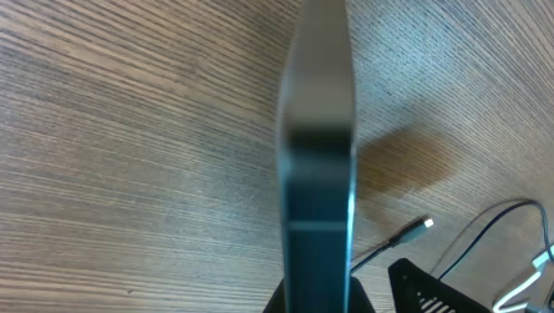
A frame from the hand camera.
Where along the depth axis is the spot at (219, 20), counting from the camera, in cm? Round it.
17
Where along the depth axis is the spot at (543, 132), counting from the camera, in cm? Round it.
30
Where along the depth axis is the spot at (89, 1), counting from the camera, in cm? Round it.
15
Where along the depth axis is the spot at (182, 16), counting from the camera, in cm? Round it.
16
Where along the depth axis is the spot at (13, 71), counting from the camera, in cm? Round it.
16
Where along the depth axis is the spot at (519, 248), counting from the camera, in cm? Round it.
46
